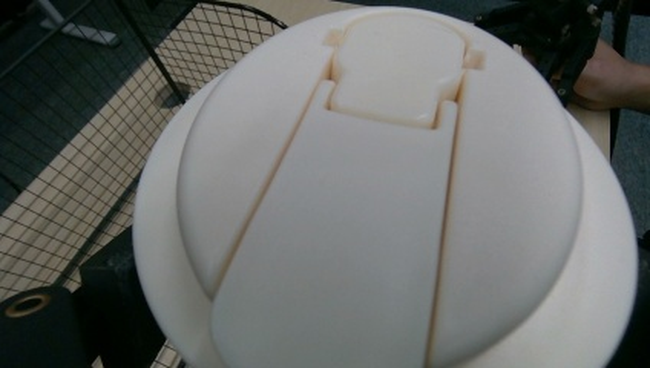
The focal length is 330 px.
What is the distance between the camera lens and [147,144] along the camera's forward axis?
0.413 m

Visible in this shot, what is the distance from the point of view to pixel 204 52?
493 mm

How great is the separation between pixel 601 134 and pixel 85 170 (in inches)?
23.10

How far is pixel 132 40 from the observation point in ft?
4.982

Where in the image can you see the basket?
(94, 115)

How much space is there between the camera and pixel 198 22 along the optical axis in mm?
528

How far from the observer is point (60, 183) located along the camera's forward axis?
0.392 metres

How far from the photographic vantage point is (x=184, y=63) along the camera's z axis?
48.5cm

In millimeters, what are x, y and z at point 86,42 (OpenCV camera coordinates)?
(-1126, -671, 1556)

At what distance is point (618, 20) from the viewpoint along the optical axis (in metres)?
0.292

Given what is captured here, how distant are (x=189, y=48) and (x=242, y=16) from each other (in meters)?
0.099

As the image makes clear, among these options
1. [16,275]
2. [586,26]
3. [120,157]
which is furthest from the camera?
[120,157]

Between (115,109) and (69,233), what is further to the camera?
(115,109)

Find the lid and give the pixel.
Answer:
[384, 201]

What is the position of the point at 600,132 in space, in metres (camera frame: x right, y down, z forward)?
(0.293, -0.055, 0.351)

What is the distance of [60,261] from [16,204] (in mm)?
107

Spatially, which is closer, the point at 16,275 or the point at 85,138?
the point at 16,275

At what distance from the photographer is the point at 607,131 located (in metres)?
0.351

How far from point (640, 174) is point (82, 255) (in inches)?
51.29
